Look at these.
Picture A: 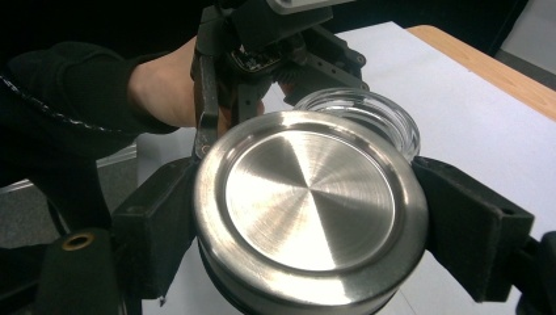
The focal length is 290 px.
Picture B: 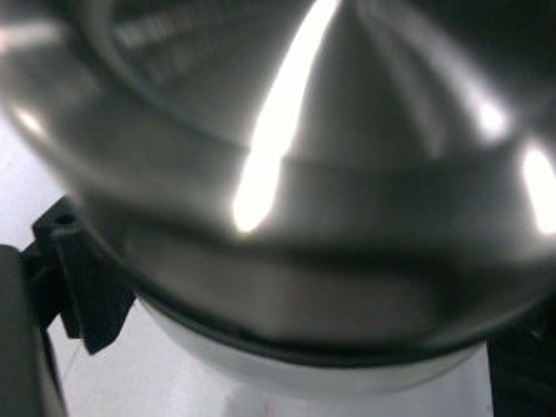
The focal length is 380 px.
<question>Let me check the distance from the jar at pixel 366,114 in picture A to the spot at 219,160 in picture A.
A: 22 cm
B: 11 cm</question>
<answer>B</answer>
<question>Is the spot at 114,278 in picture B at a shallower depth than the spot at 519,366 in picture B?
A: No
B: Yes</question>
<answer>B</answer>
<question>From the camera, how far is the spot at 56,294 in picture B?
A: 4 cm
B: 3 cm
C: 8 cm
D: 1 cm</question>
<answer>C</answer>
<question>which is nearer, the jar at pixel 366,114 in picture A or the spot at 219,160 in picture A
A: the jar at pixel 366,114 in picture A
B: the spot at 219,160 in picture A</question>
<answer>B</answer>
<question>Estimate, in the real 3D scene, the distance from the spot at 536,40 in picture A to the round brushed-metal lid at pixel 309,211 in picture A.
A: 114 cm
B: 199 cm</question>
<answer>B</answer>
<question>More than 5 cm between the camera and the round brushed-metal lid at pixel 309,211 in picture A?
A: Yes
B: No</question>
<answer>A</answer>
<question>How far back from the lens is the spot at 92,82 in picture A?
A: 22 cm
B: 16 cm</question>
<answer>A</answer>
